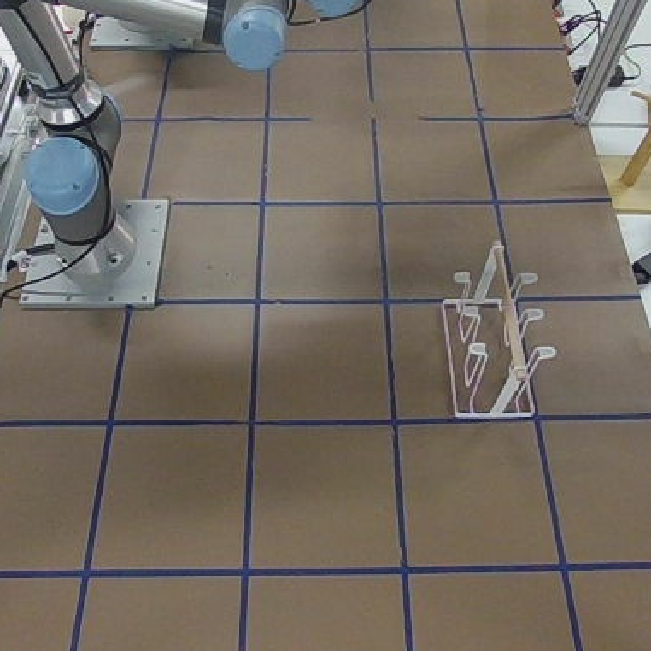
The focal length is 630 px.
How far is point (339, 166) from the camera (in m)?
1.348
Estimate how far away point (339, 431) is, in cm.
105.4
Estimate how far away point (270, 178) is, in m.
1.335
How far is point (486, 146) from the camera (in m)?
1.375
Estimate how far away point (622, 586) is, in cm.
92.9
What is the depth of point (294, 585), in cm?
93.3
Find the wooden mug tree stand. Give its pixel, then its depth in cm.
(639, 187), 139.4 cm
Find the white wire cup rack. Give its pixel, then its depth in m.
(491, 364), 1.110 m
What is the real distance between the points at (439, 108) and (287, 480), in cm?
92.2
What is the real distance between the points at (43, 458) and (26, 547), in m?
0.140
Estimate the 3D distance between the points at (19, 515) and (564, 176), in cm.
121.2
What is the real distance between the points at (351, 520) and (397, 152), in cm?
79.0
